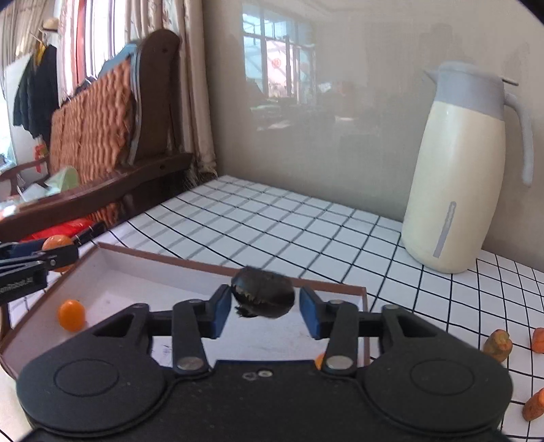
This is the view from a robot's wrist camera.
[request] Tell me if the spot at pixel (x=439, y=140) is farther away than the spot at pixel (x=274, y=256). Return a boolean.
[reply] False
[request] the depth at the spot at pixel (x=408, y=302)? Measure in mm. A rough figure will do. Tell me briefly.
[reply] 254 millimeters, roughly.
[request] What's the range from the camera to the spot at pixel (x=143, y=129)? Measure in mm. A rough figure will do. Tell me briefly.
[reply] That's 510 millimeters.
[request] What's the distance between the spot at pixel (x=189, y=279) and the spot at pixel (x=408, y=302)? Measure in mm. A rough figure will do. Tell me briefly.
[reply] Approximately 251 millimeters.
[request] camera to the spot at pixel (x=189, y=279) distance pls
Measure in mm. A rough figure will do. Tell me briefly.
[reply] It's 267 millimeters away.
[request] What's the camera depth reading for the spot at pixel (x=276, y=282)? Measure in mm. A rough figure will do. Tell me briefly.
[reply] Its depth is about 136 millimeters.
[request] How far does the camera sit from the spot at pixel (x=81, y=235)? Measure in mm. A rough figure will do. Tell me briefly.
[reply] Maybe 544 millimeters.
